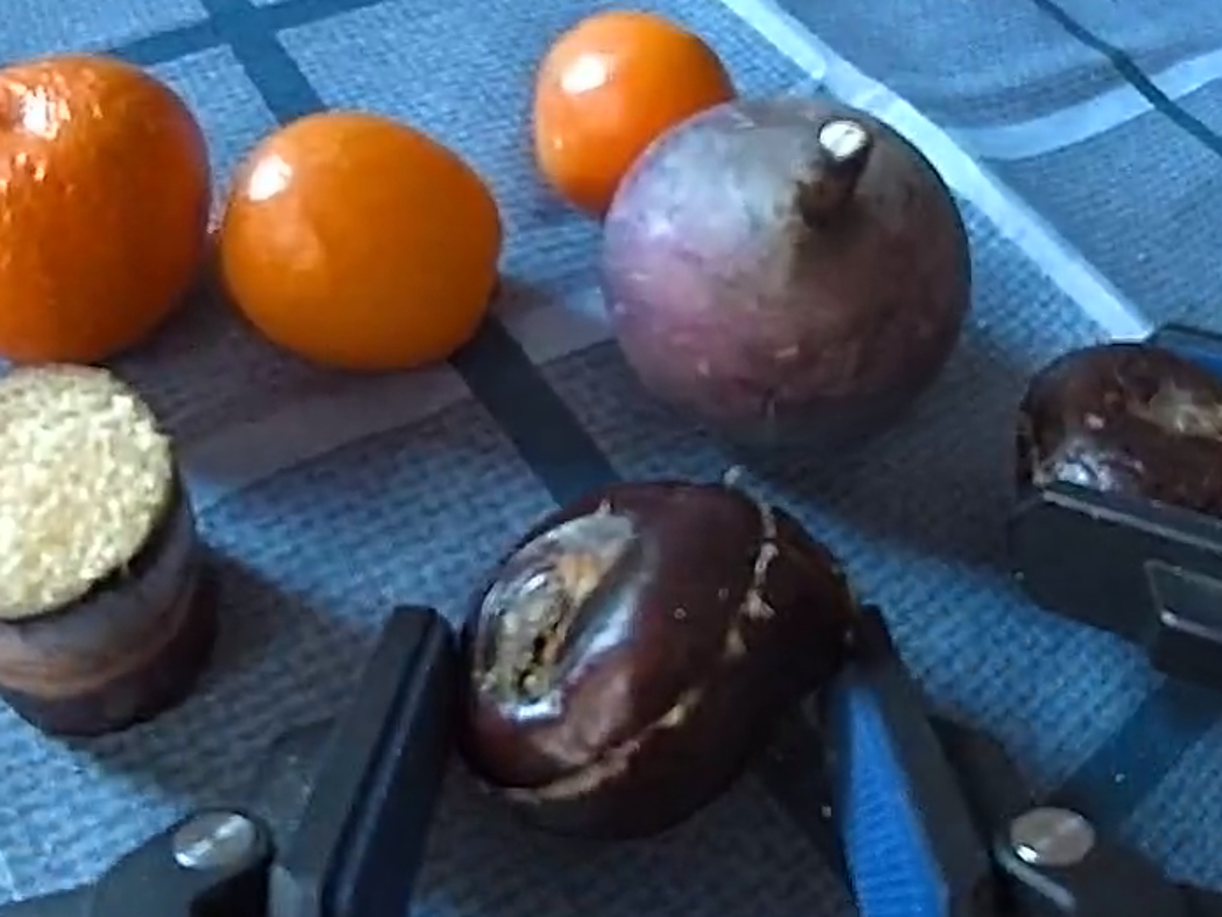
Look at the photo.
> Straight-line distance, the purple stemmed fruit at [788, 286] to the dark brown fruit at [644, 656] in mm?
52 mm.
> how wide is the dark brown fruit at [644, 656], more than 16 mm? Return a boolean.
True
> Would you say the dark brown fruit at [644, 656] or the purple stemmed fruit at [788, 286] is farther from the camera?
The purple stemmed fruit.
